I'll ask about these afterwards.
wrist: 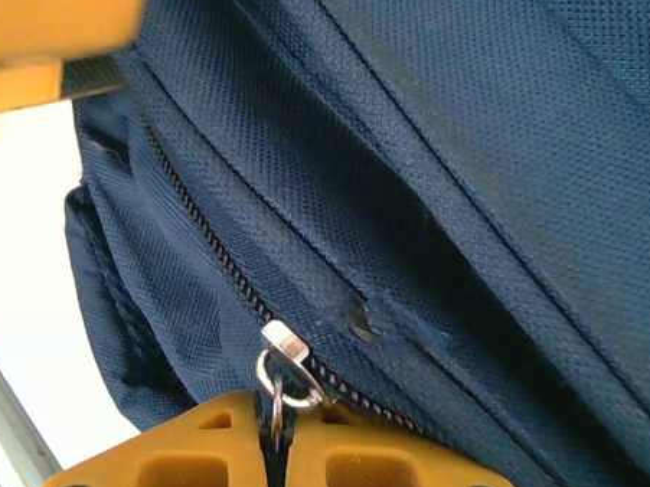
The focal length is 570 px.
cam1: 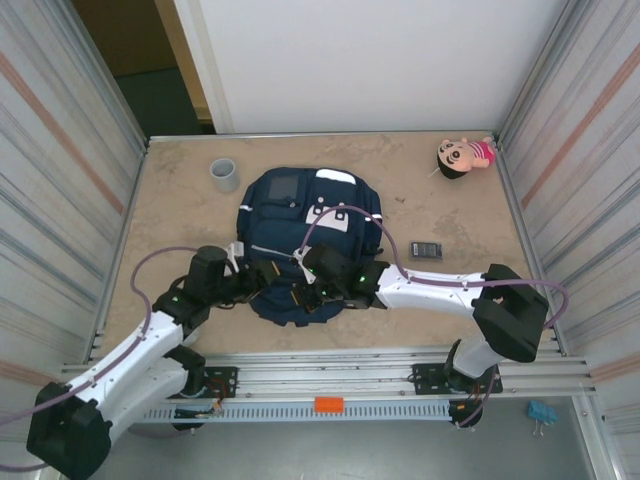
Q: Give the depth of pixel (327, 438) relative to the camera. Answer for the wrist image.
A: 0.076m.
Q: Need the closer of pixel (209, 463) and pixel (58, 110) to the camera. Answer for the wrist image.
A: Pixel (209, 463).
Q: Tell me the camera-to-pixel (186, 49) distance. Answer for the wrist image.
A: 0.085m.
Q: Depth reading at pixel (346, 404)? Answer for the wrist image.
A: 0.082m.
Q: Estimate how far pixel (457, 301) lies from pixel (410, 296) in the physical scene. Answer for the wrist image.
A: 0.008m.
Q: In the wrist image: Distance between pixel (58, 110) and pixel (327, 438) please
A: 0.213m.
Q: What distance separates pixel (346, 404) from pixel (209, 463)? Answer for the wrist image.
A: 0.021m.
